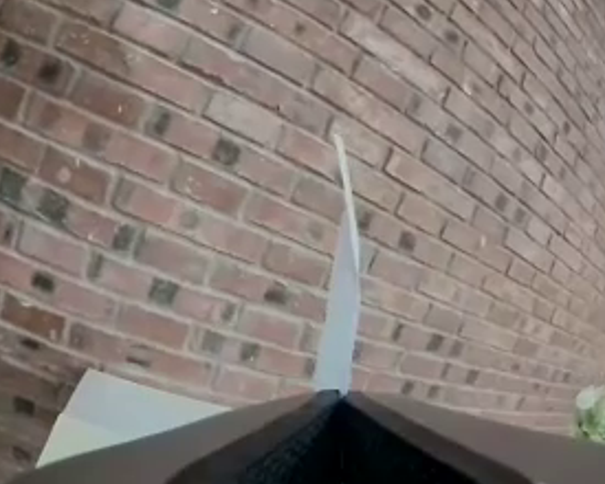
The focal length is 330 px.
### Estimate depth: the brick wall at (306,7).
Looks like 47.7 cm.

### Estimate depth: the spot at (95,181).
Looks like 44.8 cm.

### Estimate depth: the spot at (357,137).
Looks like 54.1 cm.

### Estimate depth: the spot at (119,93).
Looks like 43.4 cm.

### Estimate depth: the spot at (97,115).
Looks like 43.1 cm.

